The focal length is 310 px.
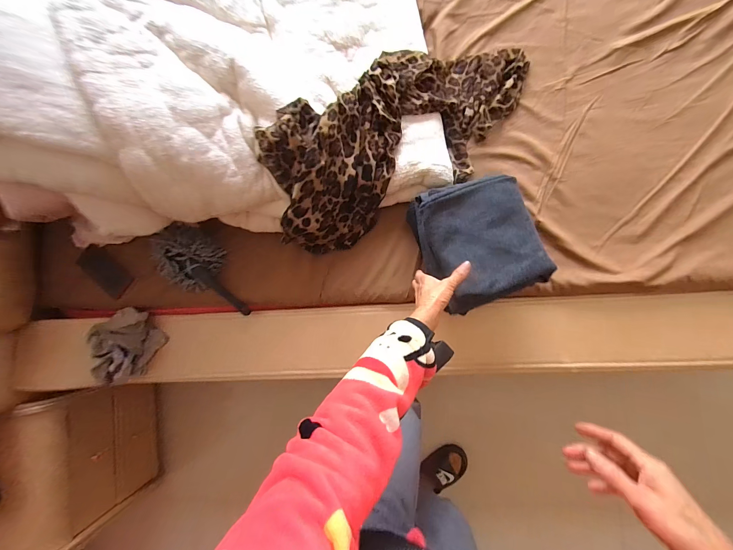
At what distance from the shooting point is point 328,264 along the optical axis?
820 mm

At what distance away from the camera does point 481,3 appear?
0.81m

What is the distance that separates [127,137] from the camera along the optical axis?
0.59 m

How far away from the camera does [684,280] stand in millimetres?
716

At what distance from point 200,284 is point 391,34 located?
0.81m

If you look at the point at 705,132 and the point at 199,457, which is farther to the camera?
the point at 199,457

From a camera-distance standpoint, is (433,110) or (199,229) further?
(199,229)

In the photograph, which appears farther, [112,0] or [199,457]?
[199,457]

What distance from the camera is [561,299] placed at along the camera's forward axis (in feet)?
2.48

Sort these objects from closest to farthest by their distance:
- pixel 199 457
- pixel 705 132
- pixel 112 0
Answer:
pixel 112 0, pixel 705 132, pixel 199 457

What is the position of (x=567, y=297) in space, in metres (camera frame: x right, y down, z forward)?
(0.485, 0.054, 0.752)

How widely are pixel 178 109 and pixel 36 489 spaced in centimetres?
126.4

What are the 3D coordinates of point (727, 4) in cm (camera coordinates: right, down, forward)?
(84.8, -63.5, 73.2)

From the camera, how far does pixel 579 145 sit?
2.512 ft

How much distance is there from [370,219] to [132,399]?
112.1 centimetres

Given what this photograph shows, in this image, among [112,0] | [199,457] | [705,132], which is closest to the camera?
[112,0]

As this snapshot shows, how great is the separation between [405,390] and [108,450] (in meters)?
1.27

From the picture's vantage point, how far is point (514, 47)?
0.80 meters

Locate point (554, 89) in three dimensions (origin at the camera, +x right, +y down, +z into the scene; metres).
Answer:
(0.471, -0.465, 0.782)

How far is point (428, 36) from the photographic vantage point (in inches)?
32.62

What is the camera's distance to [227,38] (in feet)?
2.21

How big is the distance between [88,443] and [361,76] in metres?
1.41

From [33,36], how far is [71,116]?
5.77 inches
